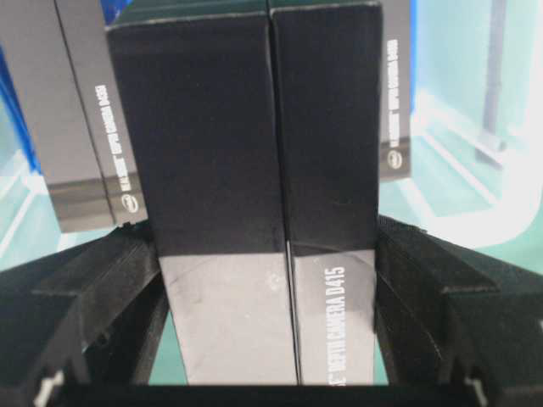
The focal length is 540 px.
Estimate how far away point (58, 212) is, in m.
0.311
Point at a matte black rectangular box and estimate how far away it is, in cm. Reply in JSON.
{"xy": [191, 59], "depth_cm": 10.7}
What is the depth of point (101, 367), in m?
0.126
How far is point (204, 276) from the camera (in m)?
0.134
